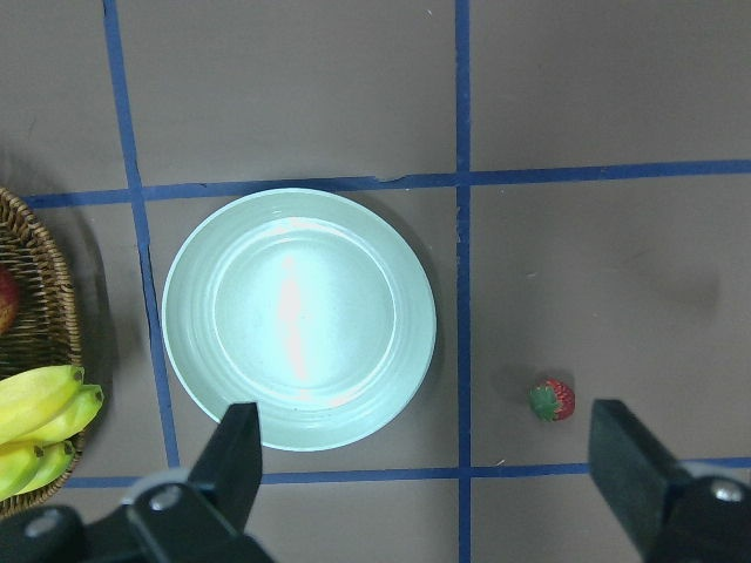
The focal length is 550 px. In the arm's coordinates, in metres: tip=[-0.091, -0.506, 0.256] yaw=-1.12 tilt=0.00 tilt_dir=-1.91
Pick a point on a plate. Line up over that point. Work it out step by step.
Plate: at (298, 307)
Going straight down, the gripper lands at: (407, 264)
Error right in the picture ≈ -0.082 m
Error up in the picture ≈ -0.035 m
Picture right, in the arm's axes = (cos(yaw), sin(yaw)) = (cos(-1.12), sin(-1.12)) = (0.436, -0.900)
Picture up, in the arm's axes = (-sin(yaw), cos(yaw)) = (0.900, 0.436)
Move = error right × picture right + error up × picture up = -0.082 × (0.436, -0.900) + (-0.035) × (0.900, 0.436) = (-0.067, 0.059) m
Goal = tip + move = (-0.091, -0.506) + (-0.067, 0.059) = (-0.158, -0.447) m
Length of the move = √((-0.067)² + 0.059²) = 0.089 m
Already lined up (within 0.02 m)? 0.089 ≥ 0.02, so no
